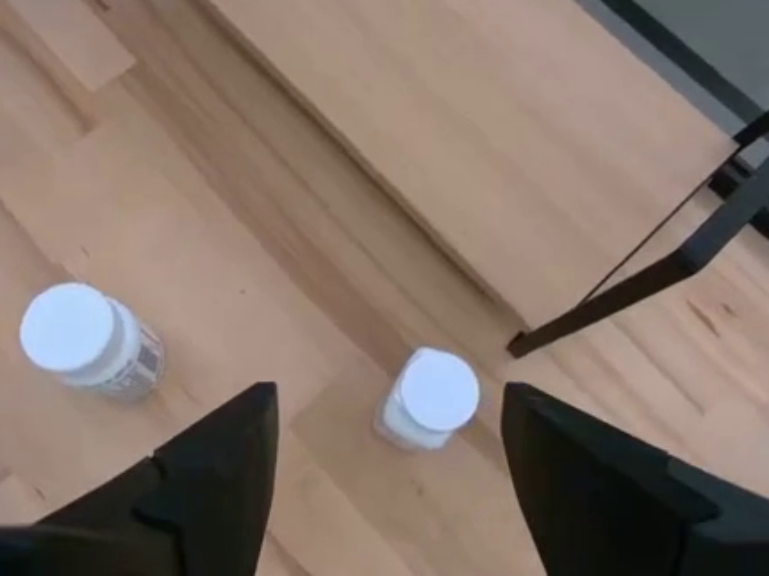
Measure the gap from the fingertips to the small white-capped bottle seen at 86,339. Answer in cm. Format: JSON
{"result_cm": 20.6}
